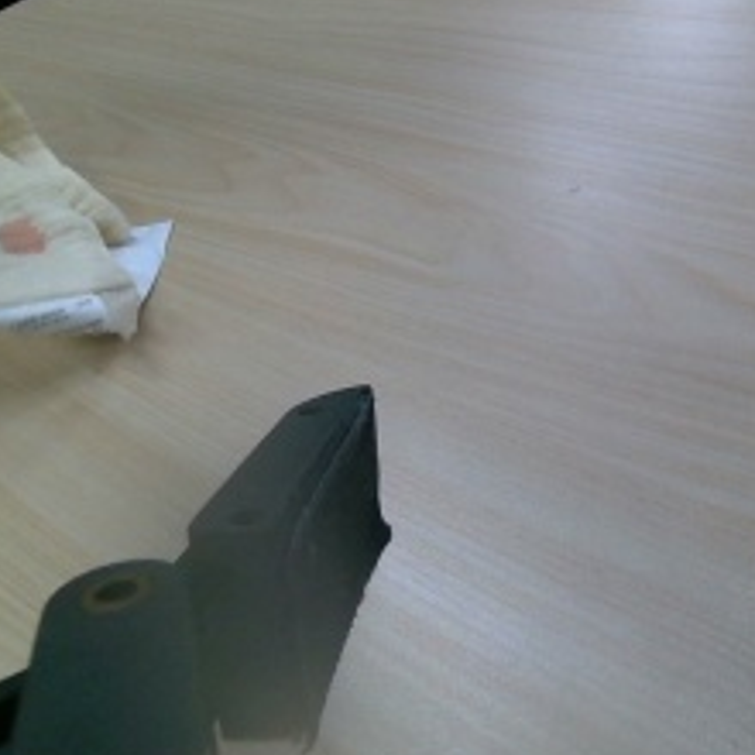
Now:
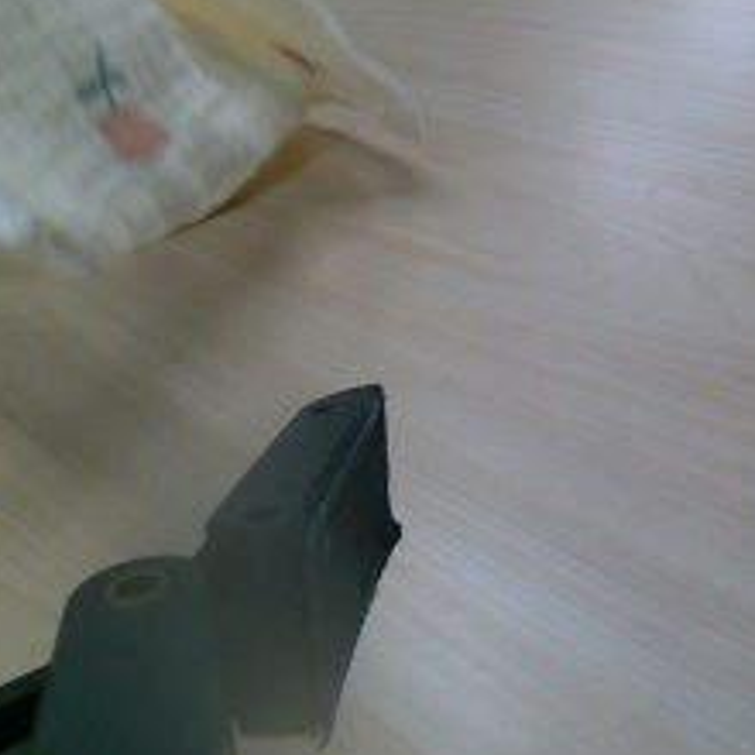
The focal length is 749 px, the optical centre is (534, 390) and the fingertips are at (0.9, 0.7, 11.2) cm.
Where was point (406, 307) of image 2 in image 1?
[328, 310]
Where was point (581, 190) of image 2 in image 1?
[500, 190]
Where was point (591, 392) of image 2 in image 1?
[513, 390]
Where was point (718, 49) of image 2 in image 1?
[637, 51]
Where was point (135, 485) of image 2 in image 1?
[58, 498]
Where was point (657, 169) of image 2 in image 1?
[575, 169]
